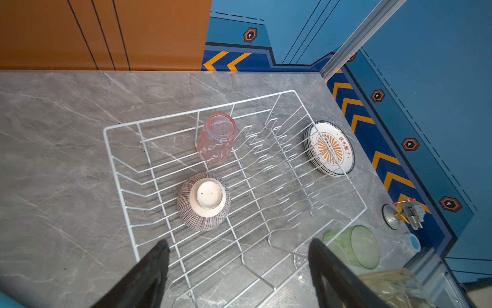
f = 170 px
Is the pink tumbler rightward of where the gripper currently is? no
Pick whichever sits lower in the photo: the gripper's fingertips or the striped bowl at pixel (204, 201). the gripper's fingertips
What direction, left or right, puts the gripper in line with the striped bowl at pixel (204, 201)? left
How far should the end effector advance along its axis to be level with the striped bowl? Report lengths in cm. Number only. 18.4
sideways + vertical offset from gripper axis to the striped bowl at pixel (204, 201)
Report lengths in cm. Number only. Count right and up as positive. [-6.3, -13.2]
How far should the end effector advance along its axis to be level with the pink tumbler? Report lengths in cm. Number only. 25.3
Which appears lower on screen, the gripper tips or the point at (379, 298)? the point at (379, 298)
